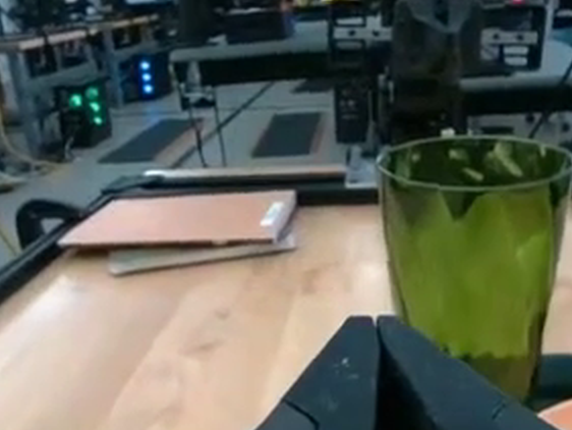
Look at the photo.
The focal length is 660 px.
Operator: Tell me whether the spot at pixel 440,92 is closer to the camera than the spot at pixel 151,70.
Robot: yes
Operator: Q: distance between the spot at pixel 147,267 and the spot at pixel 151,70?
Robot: 531.2 centimetres
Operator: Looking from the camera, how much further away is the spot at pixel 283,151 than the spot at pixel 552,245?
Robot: 345.5 centimetres
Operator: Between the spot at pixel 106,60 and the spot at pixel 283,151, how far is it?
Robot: 224.2 centimetres
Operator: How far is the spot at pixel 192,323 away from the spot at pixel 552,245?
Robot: 30.8 centimetres
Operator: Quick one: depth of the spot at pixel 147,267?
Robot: 62.6 centimetres
